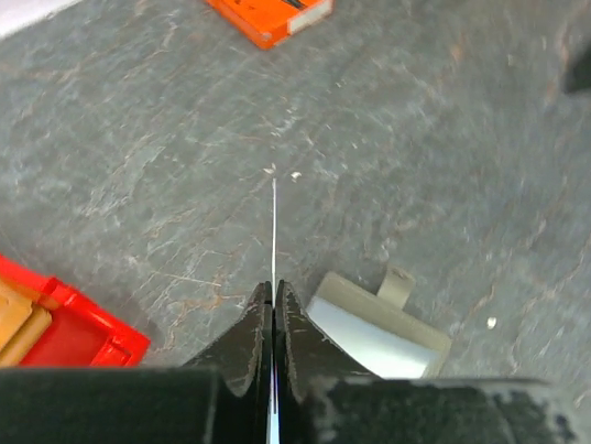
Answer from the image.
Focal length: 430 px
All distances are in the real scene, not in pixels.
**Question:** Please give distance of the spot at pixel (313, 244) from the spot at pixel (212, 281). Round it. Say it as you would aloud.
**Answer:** Nine centimetres.

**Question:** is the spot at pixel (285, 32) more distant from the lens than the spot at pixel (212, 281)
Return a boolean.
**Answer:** True

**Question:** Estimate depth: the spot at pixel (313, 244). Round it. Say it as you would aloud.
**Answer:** Thirty-six centimetres.

